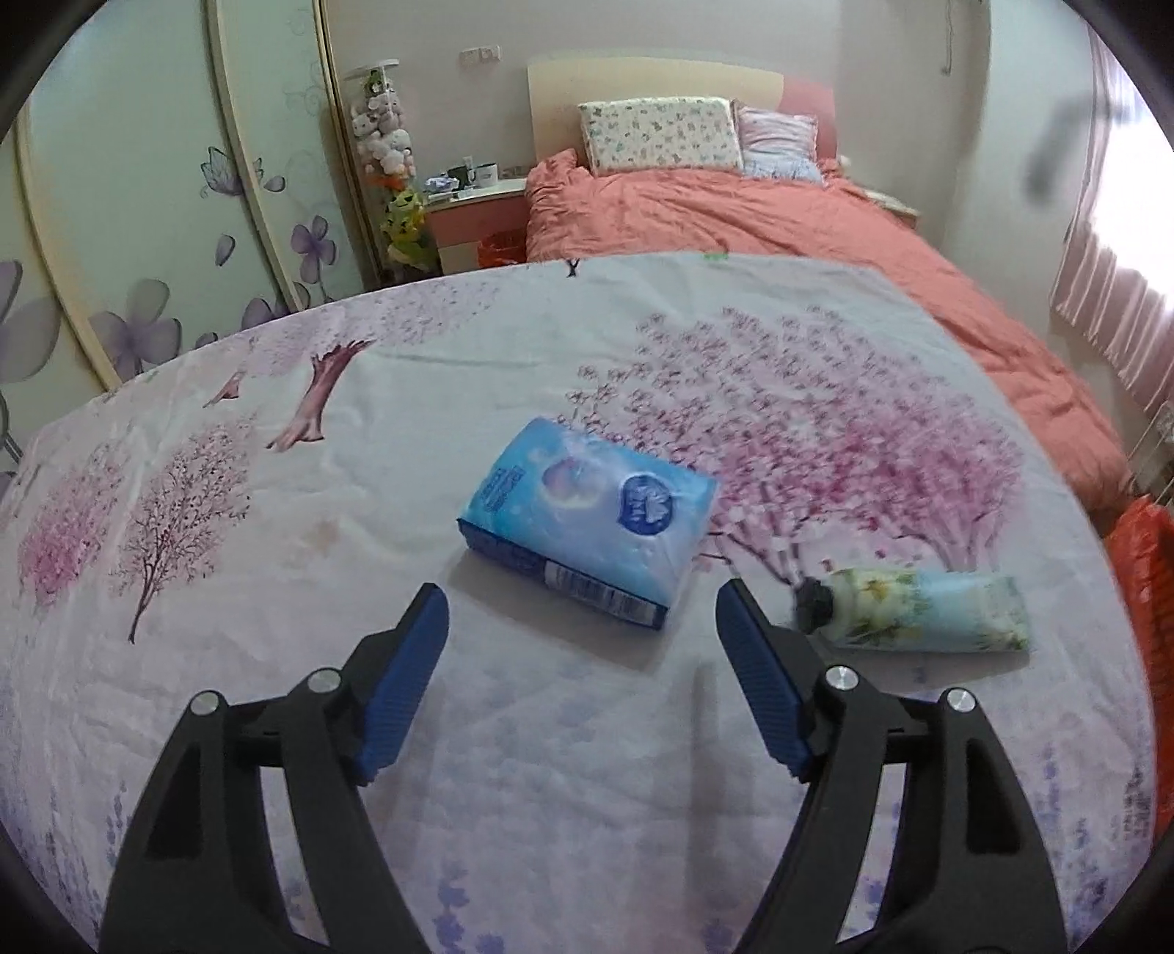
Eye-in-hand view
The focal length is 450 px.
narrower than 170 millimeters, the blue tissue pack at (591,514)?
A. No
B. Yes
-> B. Yes
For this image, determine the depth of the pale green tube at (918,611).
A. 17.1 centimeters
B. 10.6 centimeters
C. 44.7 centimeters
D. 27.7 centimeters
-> B. 10.6 centimeters
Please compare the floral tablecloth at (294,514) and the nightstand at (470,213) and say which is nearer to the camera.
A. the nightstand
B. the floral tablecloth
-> B. the floral tablecloth
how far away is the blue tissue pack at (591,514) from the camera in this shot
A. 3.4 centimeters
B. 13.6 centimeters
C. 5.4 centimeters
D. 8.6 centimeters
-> B. 13.6 centimeters
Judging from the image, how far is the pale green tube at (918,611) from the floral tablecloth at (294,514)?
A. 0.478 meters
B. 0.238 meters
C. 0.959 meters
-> B. 0.238 meters
